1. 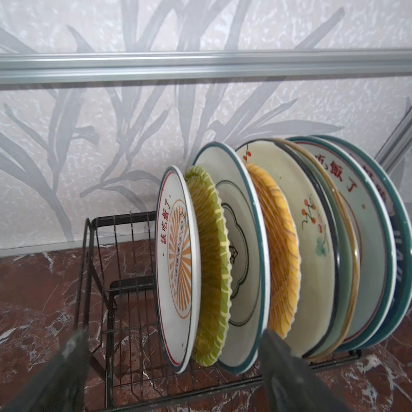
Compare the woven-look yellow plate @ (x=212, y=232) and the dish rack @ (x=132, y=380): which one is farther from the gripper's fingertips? the dish rack
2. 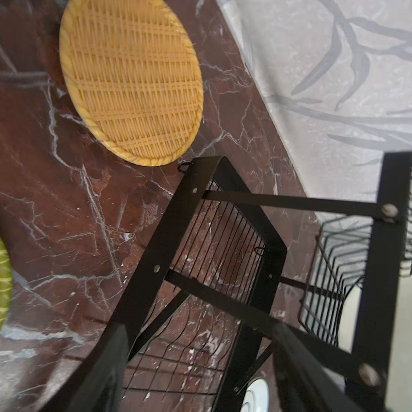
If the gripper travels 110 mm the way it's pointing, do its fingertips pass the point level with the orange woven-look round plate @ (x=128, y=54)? nope
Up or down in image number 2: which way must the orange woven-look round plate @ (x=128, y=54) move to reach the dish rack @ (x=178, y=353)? down
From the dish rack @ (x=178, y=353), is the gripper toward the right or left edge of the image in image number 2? right
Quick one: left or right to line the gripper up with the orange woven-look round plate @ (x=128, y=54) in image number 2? left
